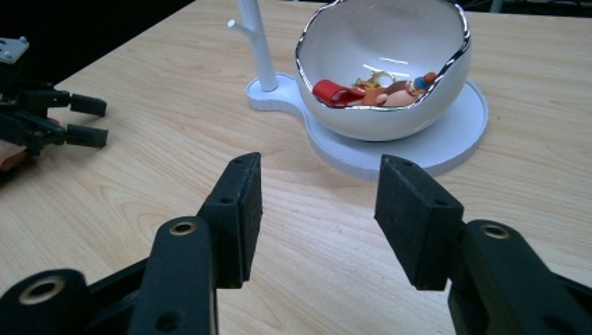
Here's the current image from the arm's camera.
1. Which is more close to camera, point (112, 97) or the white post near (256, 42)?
The white post near (256, 42).
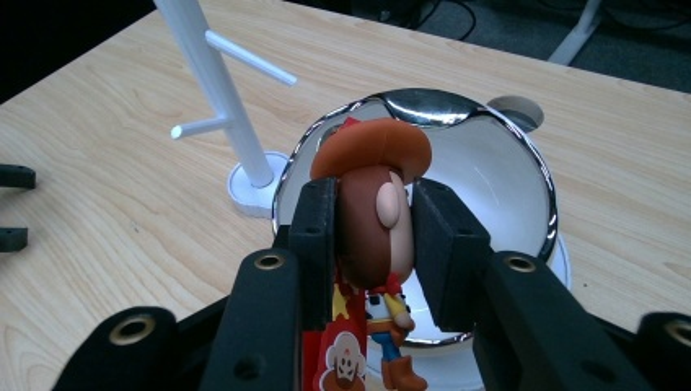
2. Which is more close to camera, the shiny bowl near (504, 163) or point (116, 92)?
The shiny bowl near (504, 163).
